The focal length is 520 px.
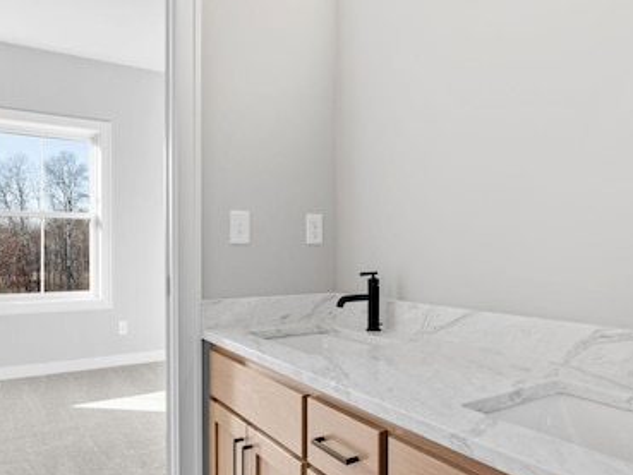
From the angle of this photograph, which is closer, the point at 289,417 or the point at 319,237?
the point at 289,417

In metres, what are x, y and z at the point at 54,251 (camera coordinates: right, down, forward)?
(-2.22, 0.12, 4.52)

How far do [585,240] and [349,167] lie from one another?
102 cm

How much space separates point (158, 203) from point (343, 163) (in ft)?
10.2

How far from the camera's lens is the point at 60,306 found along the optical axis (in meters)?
4.42

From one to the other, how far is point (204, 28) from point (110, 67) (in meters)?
3.17

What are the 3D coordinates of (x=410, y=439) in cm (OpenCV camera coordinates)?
(17, 36, 90)

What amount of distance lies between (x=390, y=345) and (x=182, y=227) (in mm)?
803

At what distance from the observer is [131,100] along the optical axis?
15.5 ft

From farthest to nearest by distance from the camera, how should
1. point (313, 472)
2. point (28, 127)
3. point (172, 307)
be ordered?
point (28, 127), point (172, 307), point (313, 472)

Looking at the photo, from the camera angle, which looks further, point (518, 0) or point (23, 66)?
point (23, 66)

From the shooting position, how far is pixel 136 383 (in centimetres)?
407

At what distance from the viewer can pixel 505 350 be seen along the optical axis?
4.47 ft

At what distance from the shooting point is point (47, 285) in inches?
178

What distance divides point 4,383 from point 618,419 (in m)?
4.38

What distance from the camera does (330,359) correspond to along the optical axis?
1307 mm

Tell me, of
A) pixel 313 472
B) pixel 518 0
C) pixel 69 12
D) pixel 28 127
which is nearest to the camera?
pixel 313 472

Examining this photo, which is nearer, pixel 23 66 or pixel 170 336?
pixel 170 336

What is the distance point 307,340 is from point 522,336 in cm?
76

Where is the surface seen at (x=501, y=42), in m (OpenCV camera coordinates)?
(0.52, -0.54, 1.44)

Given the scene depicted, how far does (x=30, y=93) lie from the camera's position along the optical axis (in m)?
4.29

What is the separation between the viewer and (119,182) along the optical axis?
4635 mm

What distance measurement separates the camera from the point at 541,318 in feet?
4.28
